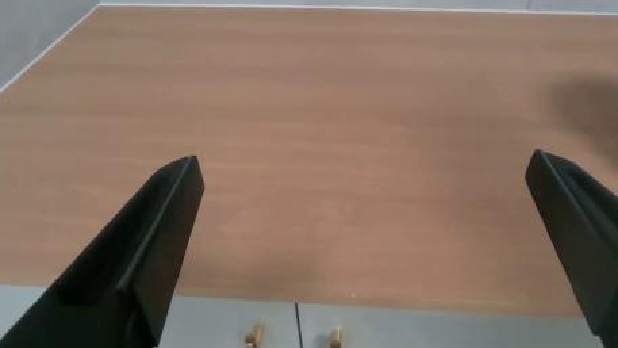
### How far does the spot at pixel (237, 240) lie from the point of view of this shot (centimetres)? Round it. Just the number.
42

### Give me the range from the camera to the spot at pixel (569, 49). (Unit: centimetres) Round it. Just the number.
69

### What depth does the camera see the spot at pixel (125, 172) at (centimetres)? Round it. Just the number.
49

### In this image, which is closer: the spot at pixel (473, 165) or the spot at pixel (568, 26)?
spot at pixel (473, 165)

